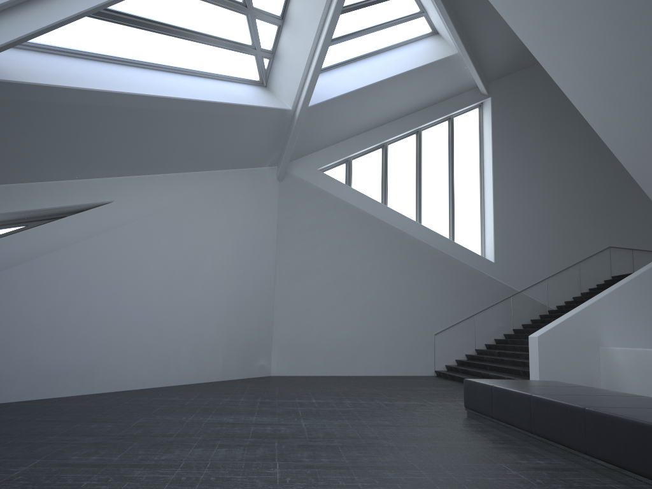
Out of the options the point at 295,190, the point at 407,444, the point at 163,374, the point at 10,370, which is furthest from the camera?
the point at 295,190

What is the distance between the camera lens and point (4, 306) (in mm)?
8858

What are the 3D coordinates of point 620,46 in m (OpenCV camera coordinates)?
(5.17, -3.48, 9.91)

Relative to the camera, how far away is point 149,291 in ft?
38.3

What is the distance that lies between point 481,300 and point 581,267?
4.53 metres

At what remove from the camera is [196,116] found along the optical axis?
1190cm

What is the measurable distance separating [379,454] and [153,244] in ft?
25.3

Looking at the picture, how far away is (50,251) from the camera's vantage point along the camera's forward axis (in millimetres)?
9647

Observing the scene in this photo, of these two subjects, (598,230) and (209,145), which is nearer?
(209,145)

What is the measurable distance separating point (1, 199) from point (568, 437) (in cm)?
888

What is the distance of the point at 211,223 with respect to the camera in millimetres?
13603

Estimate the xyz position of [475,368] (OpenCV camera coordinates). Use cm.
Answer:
(424, 352, 1595)

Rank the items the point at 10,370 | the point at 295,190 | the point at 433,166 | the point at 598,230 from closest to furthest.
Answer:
the point at 10,370
the point at 295,190
the point at 433,166
the point at 598,230

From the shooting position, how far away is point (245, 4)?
1223 cm

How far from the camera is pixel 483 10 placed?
16298 mm

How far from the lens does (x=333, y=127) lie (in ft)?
54.4

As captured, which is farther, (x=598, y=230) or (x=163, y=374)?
(x=598, y=230)

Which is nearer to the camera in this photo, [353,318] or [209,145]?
[209,145]

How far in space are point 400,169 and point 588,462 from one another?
14.2m

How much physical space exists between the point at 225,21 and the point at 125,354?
7291mm

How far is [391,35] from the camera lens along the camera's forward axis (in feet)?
54.5

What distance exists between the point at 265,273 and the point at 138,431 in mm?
9135

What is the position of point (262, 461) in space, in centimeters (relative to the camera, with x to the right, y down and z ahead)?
(-60, 204, 531)
